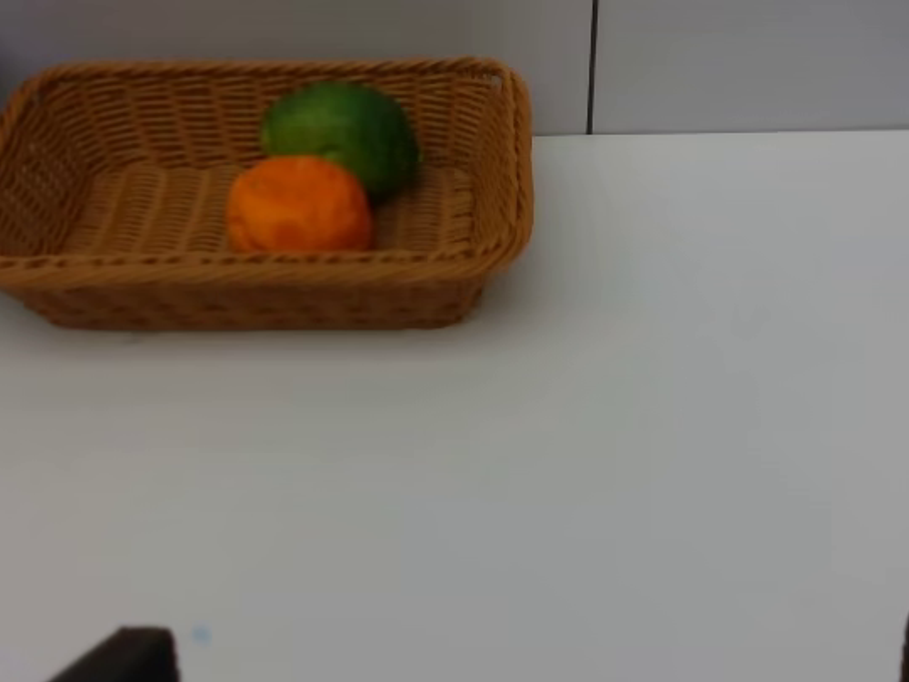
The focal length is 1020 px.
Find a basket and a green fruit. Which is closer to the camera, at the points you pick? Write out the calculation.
Basket: at (101, 175), depth ≈ 65.7 cm
Green fruit: at (349, 125), depth ≈ 58.3 cm
Comparison: 58.3 < 65.7
Answer: green fruit
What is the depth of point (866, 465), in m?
0.498
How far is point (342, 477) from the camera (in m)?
0.490
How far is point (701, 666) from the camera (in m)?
0.423
